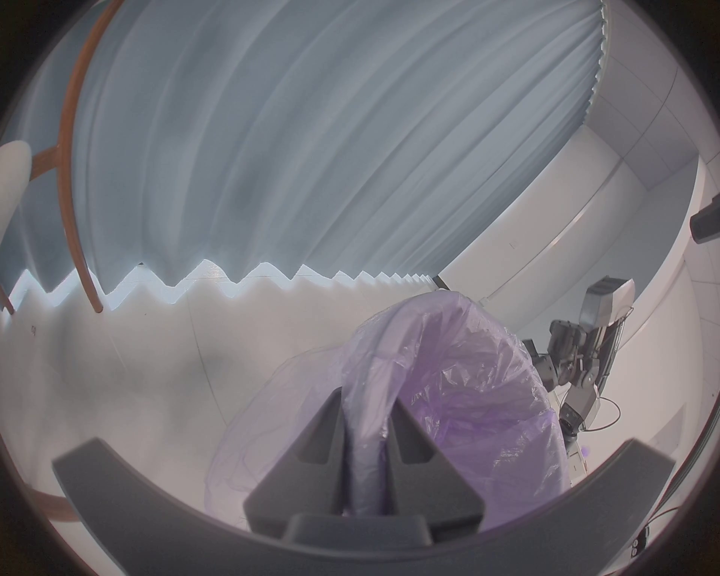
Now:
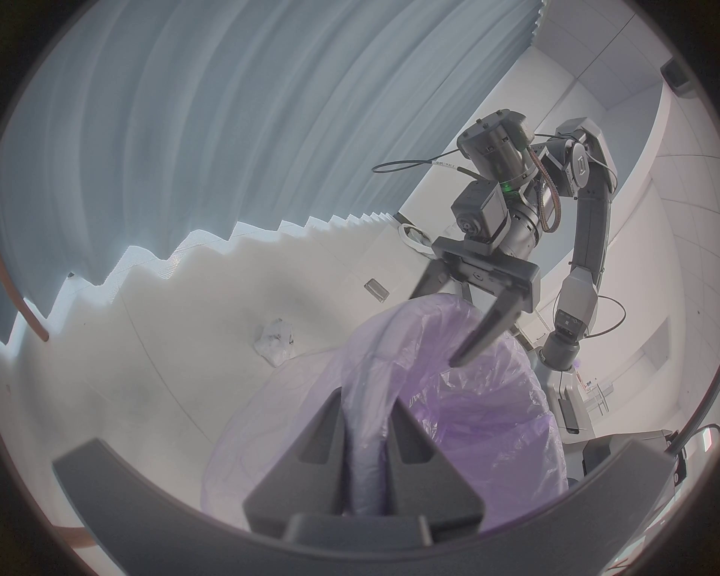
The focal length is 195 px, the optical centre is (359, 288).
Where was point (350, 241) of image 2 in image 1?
[390, 298]
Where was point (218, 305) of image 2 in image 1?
[272, 335]
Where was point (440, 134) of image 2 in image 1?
[489, 212]
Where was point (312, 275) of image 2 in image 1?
[354, 325]
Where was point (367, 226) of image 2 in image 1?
[407, 286]
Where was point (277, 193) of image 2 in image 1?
[341, 248]
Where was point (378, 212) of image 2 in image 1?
[420, 273]
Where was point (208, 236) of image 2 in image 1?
[273, 271]
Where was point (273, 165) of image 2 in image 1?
[346, 226]
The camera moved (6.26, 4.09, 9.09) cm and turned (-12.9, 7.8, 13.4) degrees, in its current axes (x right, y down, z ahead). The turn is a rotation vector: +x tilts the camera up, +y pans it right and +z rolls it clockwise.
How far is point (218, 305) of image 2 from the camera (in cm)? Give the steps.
Same point in image 1: (272, 335)
Lens distortion: too large to triangulate
Estimated depth: about 44.5 cm
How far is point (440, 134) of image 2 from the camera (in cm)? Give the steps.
Same point in image 1: (489, 212)
Lens distortion: too large to triangulate
Estimated depth: about 118.0 cm
